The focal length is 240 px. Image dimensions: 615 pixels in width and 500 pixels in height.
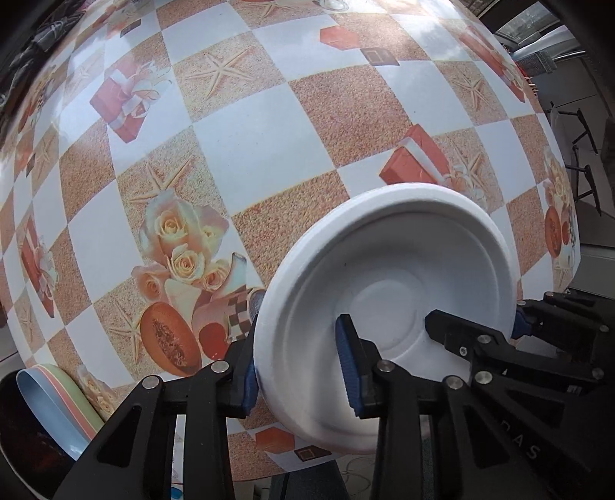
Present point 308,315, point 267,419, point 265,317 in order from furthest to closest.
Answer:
point 267,419 → point 308,315 → point 265,317

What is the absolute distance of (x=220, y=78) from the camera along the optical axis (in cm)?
11.1

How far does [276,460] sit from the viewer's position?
0.458 feet

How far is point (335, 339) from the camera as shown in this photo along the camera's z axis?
4.77 inches

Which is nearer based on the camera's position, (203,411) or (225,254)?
(203,411)

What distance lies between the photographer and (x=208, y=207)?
0.121 metres

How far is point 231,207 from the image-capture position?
121 millimetres

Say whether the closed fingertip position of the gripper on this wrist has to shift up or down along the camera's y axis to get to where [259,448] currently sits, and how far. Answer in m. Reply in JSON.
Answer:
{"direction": "down", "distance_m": 0.107}

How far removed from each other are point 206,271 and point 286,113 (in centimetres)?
10.1

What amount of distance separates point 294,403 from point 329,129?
14.0cm

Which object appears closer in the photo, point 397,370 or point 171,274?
point 397,370

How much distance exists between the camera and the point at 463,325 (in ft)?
0.315

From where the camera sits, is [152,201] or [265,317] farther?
[152,201]

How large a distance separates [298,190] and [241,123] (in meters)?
0.053

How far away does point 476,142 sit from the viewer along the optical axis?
12.4 cm

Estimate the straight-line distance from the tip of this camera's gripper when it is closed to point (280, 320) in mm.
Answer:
53

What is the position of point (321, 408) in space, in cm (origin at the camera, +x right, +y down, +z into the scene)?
(1.0, 7.1, 9.9)

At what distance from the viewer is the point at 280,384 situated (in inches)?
3.27

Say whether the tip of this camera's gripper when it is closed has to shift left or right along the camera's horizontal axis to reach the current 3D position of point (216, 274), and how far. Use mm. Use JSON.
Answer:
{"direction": "left", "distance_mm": 47}

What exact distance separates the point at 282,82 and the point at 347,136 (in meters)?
0.054

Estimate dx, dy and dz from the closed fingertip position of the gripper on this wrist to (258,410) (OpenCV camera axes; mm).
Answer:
(-29, 64, 4)

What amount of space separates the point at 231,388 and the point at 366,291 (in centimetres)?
8.4

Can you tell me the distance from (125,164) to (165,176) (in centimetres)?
3.7

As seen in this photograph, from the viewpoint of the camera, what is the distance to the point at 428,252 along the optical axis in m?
0.109

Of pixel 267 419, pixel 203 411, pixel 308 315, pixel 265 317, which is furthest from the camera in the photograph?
pixel 267 419

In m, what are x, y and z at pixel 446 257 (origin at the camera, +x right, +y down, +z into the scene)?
(0.074, -0.002, 0.106)

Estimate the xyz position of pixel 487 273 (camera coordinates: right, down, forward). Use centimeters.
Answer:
(9.5, 0.6, 9.4)
